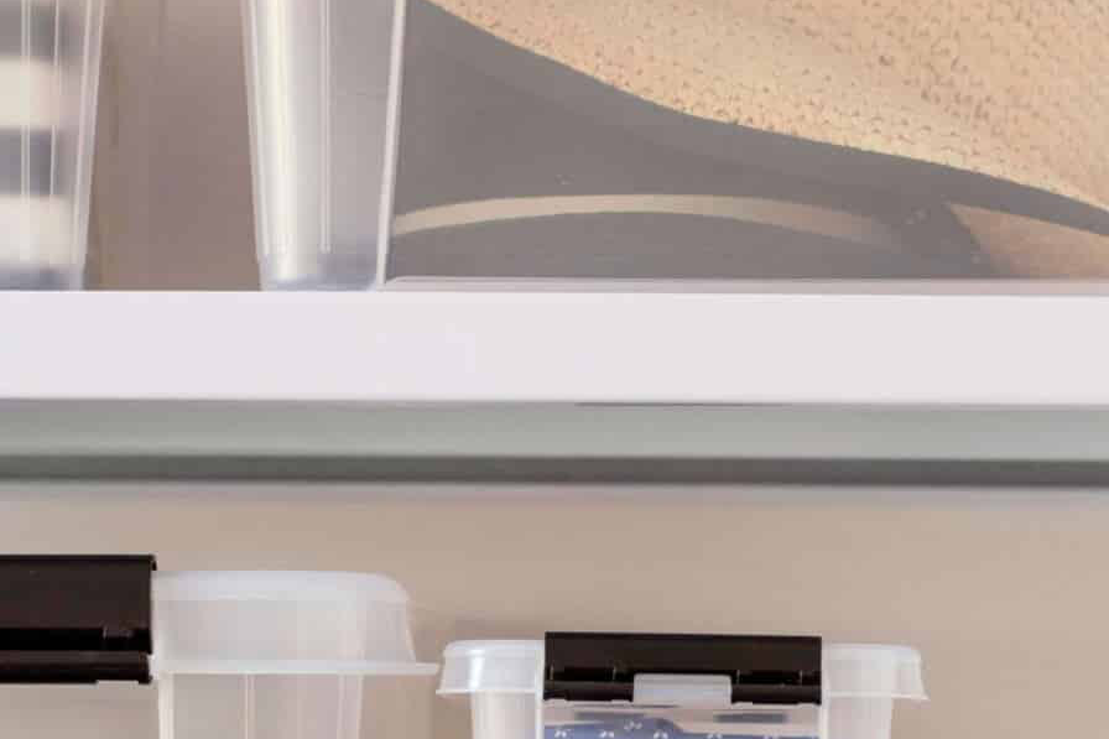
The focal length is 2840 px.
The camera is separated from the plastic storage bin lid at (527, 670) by 96 cm.
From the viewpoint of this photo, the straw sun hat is 96 cm away.
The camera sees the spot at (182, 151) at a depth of 104 cm.
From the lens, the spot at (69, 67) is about 97 cm away.
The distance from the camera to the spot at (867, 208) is 97 cm.
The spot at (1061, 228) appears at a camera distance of 97 cm.
